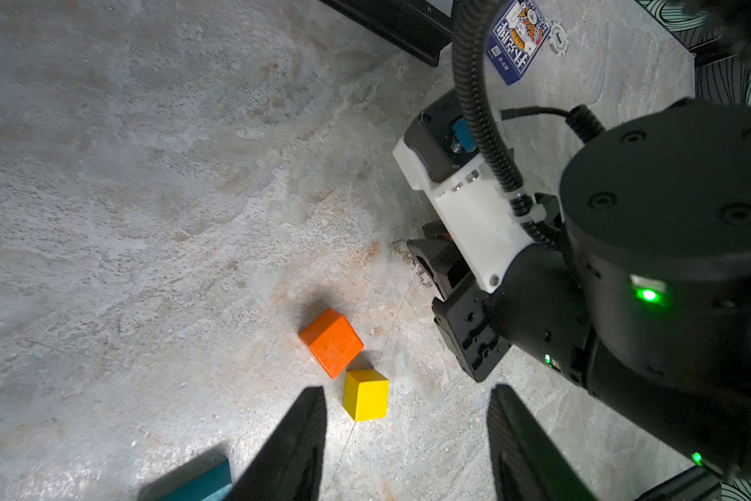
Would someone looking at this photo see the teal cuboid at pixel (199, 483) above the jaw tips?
no
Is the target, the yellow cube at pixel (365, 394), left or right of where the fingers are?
left
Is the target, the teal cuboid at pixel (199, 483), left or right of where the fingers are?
left
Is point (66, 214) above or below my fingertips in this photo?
above
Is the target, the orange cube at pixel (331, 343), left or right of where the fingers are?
left
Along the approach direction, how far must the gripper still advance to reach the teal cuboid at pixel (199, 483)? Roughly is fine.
5 centimetres
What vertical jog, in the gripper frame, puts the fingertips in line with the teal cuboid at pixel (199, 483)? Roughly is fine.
down 14 centimetres
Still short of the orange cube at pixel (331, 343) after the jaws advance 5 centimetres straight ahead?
yes
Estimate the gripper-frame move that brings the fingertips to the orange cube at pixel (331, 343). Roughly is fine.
left 5 centimetres, down 8 centimetres and forward 10 centimetres
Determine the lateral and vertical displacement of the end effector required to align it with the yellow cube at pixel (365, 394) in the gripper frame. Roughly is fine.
left 3 centimetres and down 13 centimetres
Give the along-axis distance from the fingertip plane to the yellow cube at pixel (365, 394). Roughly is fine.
9 centimetres
